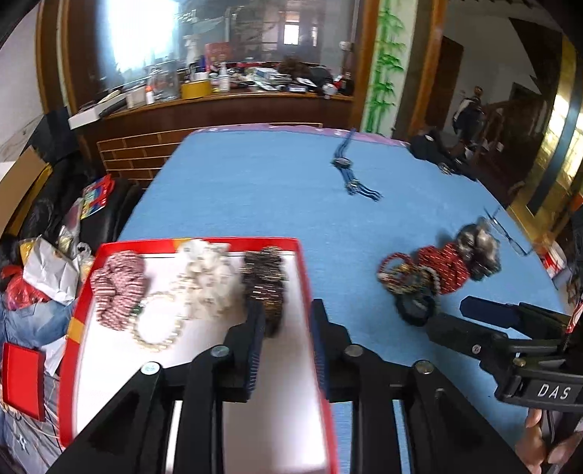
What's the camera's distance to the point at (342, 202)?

0.384 m.

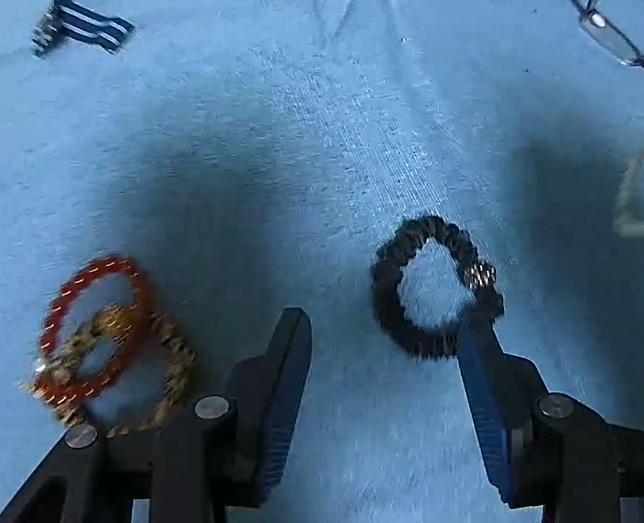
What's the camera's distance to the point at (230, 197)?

0.190 m.

